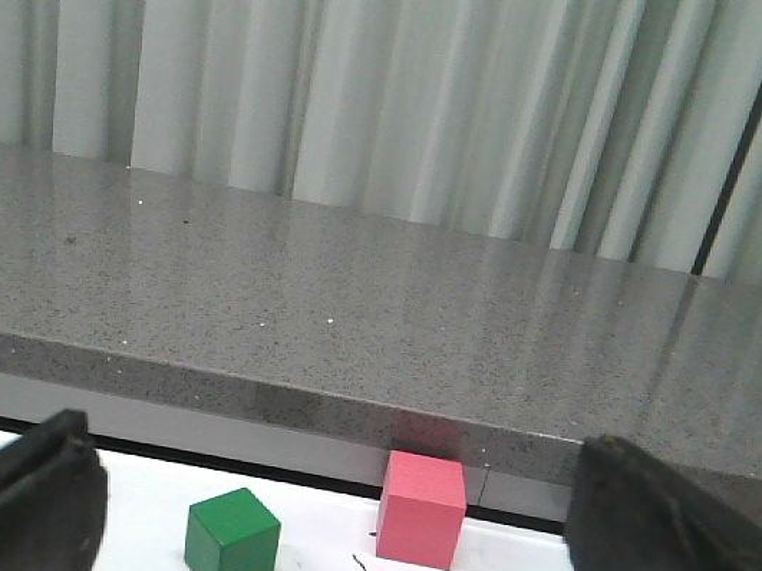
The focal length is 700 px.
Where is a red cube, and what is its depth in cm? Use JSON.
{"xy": [421, 510], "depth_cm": 52.9}
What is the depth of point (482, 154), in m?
1.149
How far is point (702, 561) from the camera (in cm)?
7.6
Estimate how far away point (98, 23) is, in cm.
113.4
